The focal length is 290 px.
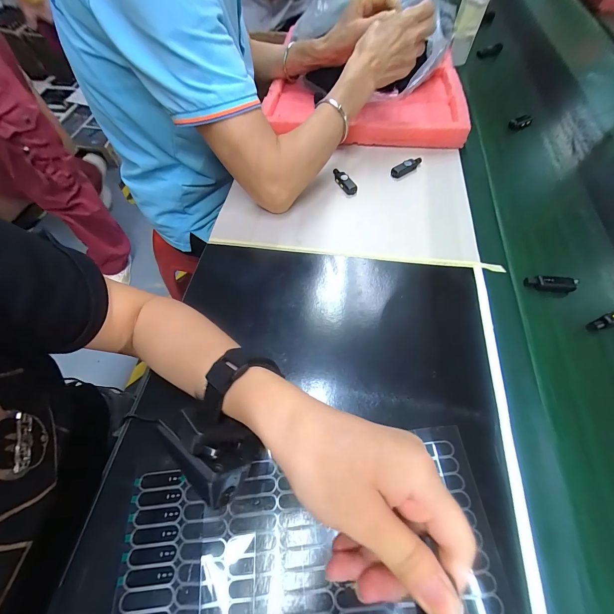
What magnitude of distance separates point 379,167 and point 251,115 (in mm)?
227

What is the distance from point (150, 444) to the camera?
270mm

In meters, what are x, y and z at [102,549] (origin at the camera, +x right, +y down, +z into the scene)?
(-0.168, 0.200, 0.236)

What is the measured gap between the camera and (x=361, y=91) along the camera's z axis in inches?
16.02

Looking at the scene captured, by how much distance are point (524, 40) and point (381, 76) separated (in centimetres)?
90.1

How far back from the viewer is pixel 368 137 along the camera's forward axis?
496mm

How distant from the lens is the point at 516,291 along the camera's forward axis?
0.35 meters

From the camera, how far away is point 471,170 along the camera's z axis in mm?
482

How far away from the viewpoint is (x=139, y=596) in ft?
0.73

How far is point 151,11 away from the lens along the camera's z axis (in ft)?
0.89

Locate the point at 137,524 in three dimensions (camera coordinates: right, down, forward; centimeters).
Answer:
(-14.4, 18.5, 24.3)

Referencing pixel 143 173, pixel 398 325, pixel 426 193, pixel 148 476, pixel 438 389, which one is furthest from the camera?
pixel 143 173

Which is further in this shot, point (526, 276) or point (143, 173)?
point (143, 173)

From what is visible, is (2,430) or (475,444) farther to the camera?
(475,444)

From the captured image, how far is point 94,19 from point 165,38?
114 mm

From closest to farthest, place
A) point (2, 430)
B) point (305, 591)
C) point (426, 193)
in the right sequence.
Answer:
1. point (2, 430)
2. point (305, 591)
3. point (426, 193)

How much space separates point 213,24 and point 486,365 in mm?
446

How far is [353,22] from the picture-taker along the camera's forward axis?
457 millimetres

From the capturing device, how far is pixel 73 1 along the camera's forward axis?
31.3 centimetres

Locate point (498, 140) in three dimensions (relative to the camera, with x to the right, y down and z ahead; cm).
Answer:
(35.3, -30.7, 52.9)

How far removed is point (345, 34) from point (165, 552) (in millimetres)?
716

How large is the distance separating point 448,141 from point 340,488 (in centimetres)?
55.1

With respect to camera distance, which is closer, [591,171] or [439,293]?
[439,293]
